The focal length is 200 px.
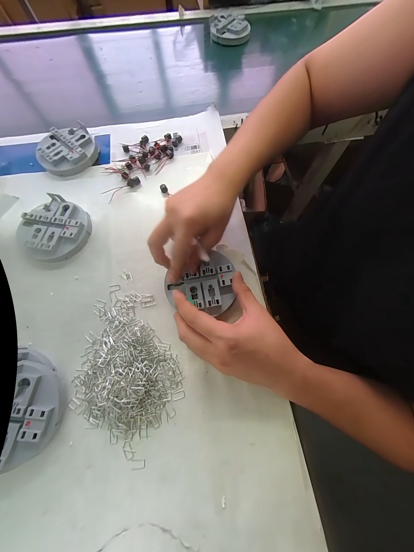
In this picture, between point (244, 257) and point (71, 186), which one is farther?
point (71, 186)

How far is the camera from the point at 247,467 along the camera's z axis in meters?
0.224

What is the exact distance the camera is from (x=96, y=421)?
0.792 feet

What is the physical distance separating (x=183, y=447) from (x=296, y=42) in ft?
3.637

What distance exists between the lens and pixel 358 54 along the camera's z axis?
0.235 meters

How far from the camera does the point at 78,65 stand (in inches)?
23.47

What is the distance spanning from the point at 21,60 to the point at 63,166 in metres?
0.574

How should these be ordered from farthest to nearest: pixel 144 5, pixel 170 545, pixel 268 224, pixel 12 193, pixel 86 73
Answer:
pixel 144 5, pixel 86 73, pixel 268 224, pixel 12 193, pixel 170 545

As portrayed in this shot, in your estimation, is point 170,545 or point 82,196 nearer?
point 170,545

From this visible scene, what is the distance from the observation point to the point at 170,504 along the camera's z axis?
218 millimetres

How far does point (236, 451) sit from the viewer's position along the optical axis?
0.229 m

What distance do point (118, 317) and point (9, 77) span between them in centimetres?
93.5

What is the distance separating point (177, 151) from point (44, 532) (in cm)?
54.0

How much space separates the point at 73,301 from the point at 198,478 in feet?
0.886

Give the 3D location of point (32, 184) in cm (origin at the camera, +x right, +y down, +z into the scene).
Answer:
(-30.6, -16.2, 34.9)

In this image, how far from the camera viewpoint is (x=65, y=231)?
0.976 feet

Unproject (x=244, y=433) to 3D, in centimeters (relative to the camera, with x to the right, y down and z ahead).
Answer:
(4.4, 18.5, 23.6)

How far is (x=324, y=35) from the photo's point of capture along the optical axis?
25.05 inches

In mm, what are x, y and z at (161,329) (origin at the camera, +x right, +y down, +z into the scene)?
(-63, 72, 276)

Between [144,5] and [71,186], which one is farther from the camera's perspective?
[144,5]

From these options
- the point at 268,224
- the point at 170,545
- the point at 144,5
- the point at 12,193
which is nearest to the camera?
the point at 170,545

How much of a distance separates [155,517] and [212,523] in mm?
60

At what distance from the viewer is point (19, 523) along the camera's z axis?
217mm
